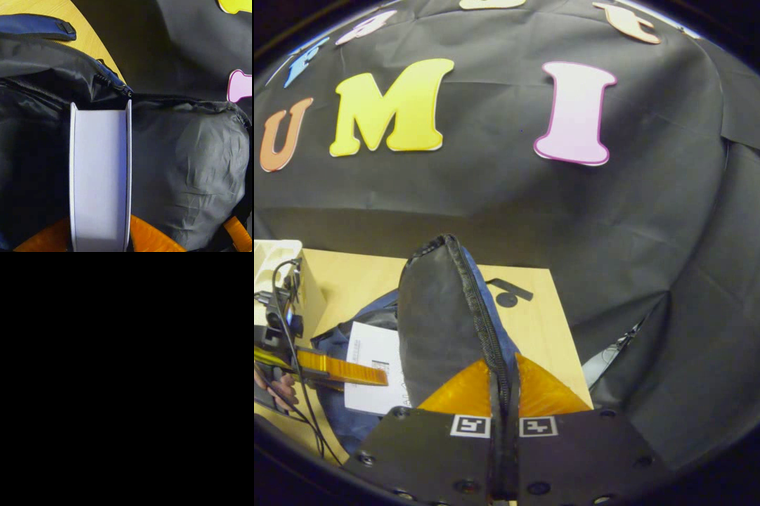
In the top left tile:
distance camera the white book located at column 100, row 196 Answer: The depth is 8.5 cm.
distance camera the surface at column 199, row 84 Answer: The depth is 51.7 cm.
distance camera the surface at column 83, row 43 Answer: The depth is 32.2 cm.
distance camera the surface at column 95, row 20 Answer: The depth is 34.1 cm.
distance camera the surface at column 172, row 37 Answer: The depth is 36.3 cm.
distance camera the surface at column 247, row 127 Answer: The depth is 19.2 cm.
